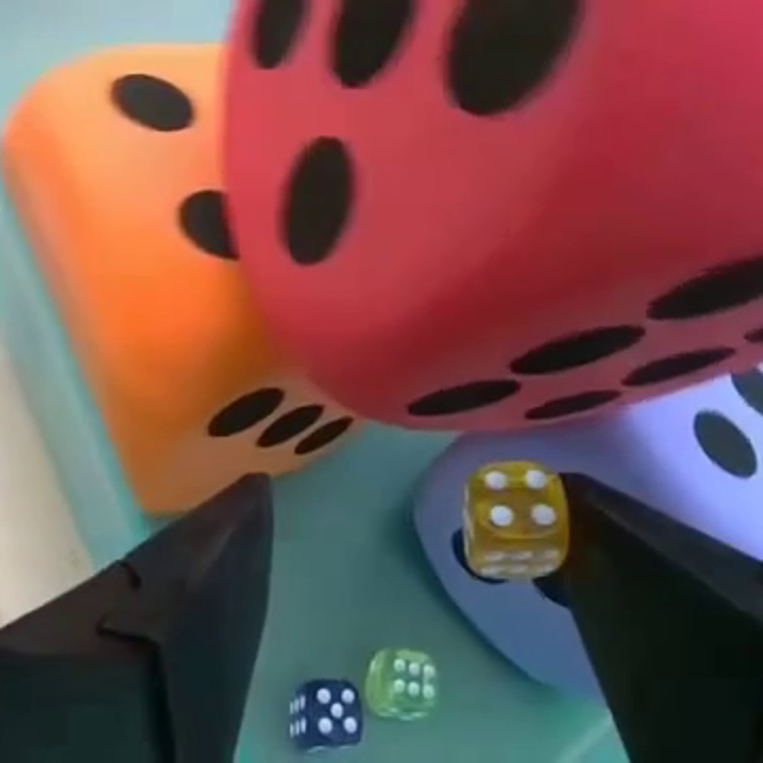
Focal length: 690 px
Query: How wide is the yellow die at x=513, y=490 where the fingers would close on it? Measure in centimeters.
Result: 1.4 cm
Query: Does the purple die at x=325, y=706 or the yellow die at x=513, y=490 sit farther from the camera?
(a) the yellow die (b) the purple die
Result: (b)
